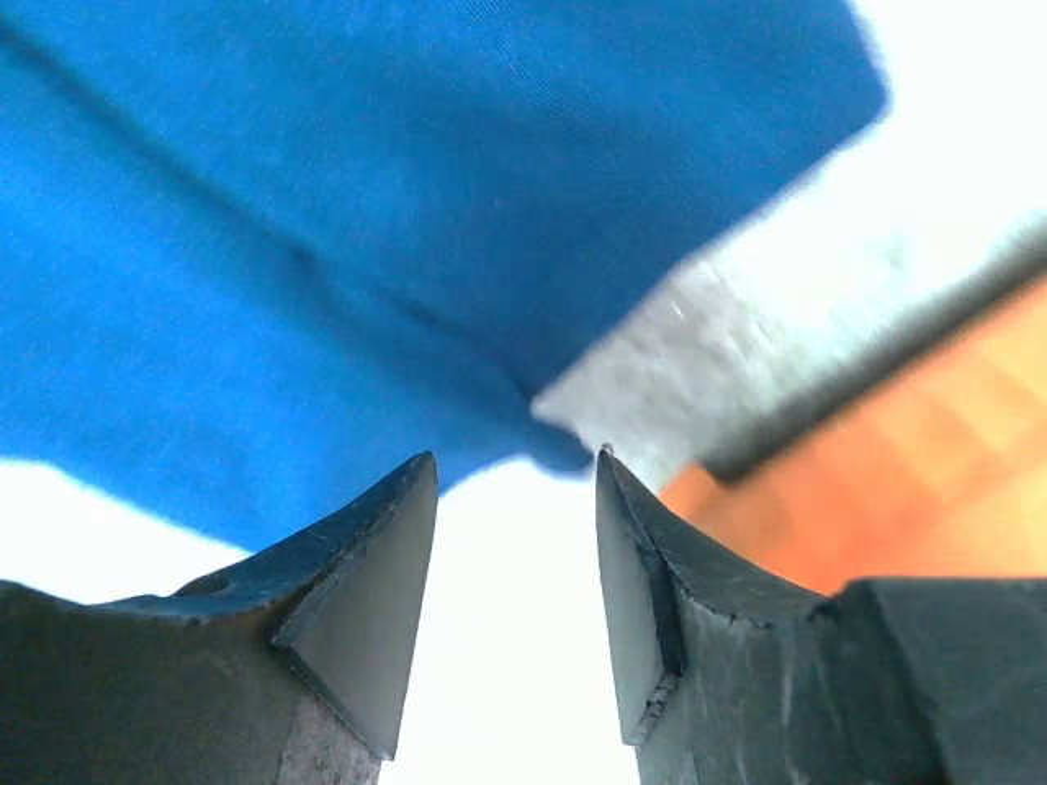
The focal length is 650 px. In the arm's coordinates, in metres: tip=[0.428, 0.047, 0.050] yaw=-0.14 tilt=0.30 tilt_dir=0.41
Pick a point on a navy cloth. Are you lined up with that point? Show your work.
Navy cloth: at (314, 236)
Where the gripper would land: (485, 373)
Error right in the image: about -0.035 m
Error up in the image: about 0.046 m
Image right, in the arm's axes = (cos(yaw), sin(yaw)) = (cos(-0.14), sin(-0.14)) = (0.990, -0.140)
Image up, in the arm's axes = (-sin(yaw), cos(yaw)) = (0.140, 0.990)
Move = error right * image right + error up * image up = -0.035 * (0.990, -0.140) + 0.046 * (0.140, 0.990) = (-0.028, 0.050) m
New position = tip + move = (0.428, 0.047) + (-0.028, 0.050) = (0.400, 0.097) m
Distance to move = sqrt((-0.028)^2 + 0.050^2) = 0.057 m
Lined up (within 0.02 m)? 0.057 >= 0.02, so no
